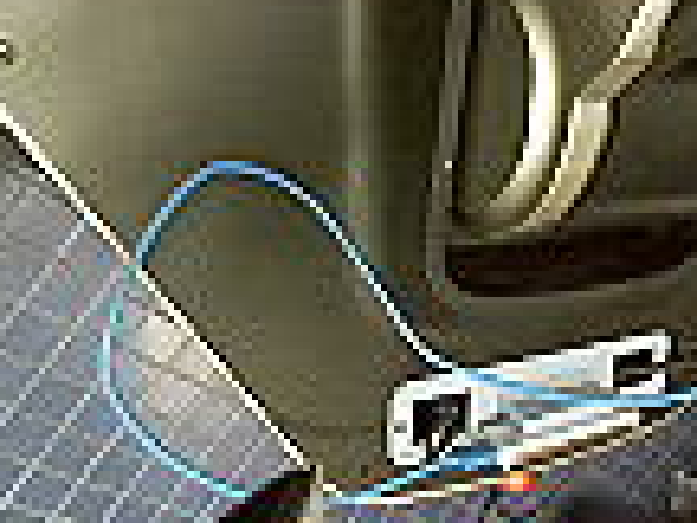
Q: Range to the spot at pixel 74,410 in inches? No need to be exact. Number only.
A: 24
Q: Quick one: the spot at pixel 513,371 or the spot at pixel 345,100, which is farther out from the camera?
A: spot at pixel 513,371
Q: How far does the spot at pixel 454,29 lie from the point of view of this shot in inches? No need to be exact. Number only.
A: 10
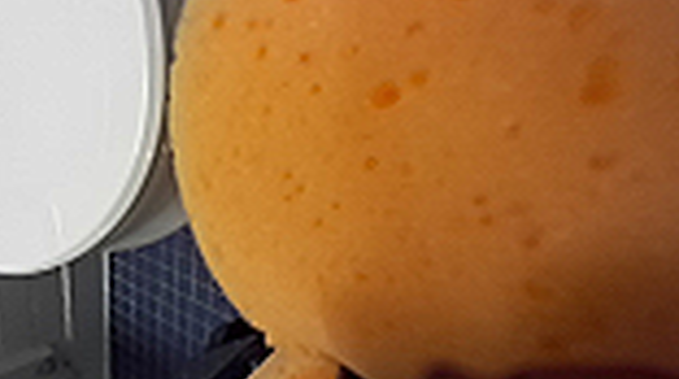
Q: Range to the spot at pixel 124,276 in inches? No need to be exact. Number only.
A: 40
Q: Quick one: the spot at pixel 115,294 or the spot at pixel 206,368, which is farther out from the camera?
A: spot at pixel 115,294
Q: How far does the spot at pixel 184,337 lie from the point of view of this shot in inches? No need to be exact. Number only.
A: 37
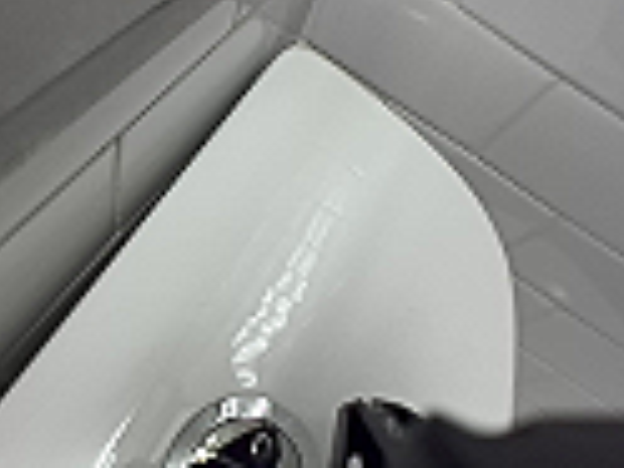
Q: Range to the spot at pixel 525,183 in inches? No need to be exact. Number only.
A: 13
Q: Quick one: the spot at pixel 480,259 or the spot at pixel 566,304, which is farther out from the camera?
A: spot at pixel 566,304
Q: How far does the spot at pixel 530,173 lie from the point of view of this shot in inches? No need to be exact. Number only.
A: 13
